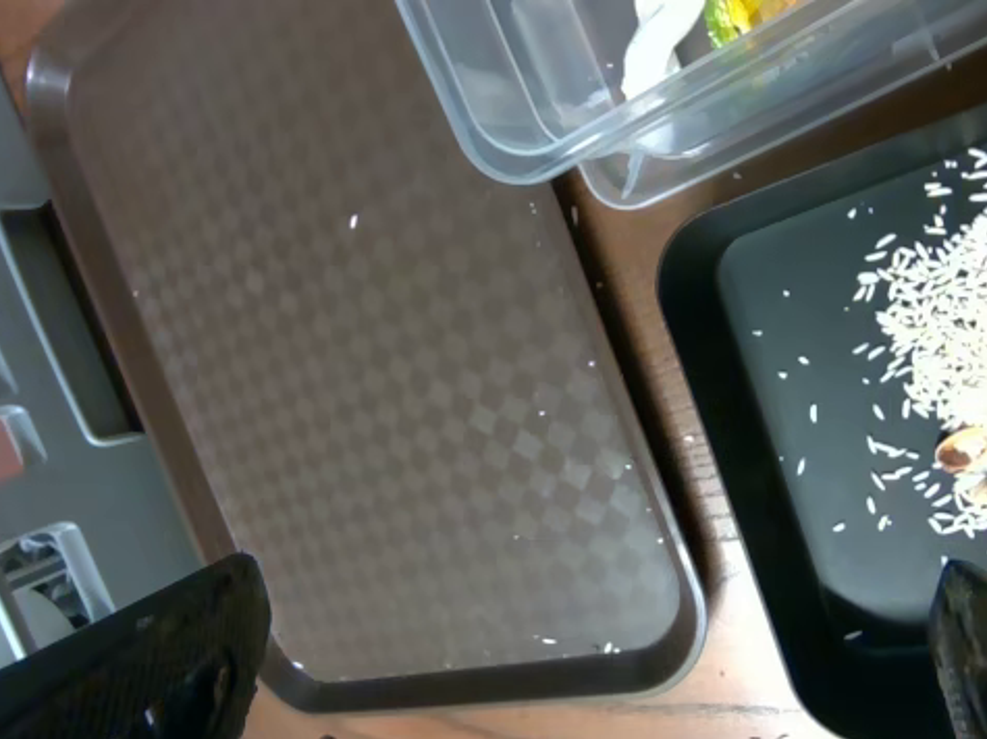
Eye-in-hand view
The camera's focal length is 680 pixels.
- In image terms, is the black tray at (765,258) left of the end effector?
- Nope.
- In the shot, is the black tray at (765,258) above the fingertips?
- Yep.
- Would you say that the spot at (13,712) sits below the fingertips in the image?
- Yep.
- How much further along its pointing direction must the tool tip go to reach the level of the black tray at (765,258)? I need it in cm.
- Around 16.1 cm.
